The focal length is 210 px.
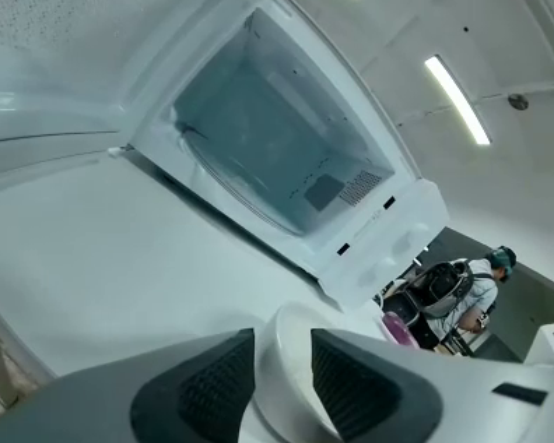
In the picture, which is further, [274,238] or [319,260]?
[319,260]

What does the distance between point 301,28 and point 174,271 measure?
270 mm

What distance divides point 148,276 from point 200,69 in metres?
0.22

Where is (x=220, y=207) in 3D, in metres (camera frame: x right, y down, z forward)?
(-0.069, -0.017, 0.250)

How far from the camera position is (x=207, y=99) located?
1.281ft

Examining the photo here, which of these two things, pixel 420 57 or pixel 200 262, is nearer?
pixel 200 262

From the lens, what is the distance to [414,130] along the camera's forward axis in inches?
143.05

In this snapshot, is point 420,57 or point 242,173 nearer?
point 242,173

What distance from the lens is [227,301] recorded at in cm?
17.2

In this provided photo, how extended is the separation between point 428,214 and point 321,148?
0.935 ft

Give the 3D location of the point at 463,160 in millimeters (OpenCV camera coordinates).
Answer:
(3462, -1164, 3051)

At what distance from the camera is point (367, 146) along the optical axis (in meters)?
0.29

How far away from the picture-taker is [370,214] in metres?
0.30

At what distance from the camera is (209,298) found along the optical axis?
0.16m

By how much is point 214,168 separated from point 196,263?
124 millimetres

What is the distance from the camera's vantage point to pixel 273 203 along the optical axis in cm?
36.8

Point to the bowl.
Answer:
(290, 340)

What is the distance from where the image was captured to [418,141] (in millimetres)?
3768
